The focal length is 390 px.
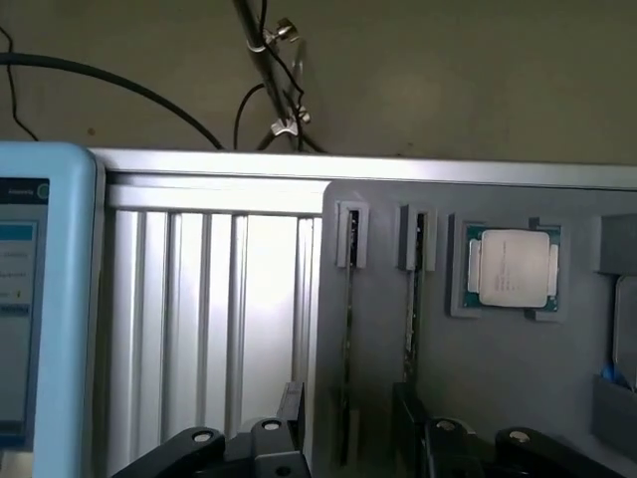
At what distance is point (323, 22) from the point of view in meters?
1.104

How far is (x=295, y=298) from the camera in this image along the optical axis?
0.791 feet

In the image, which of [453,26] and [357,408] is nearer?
[357,408]

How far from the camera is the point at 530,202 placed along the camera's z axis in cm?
22.7

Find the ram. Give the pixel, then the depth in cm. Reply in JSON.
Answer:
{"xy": [349, 310], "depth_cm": 22.5}

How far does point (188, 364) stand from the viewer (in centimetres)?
24.0

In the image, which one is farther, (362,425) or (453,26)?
(453,26)

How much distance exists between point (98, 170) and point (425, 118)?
102.6 cm

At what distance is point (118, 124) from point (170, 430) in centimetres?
106.8

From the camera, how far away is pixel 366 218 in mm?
205

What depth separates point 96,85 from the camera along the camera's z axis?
3.588ft

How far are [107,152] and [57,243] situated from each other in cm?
6.5

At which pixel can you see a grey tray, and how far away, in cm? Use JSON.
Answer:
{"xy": [518, 377], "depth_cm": 22.6}

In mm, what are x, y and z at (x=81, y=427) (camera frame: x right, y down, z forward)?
(-125, 97, 204)

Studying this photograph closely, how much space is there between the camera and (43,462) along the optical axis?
197 mm

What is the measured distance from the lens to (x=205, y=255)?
241mm

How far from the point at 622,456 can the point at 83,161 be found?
347 millimetres

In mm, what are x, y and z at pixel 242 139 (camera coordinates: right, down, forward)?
(-207, -285, 1075)

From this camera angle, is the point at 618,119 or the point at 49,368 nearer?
the point at 49,368
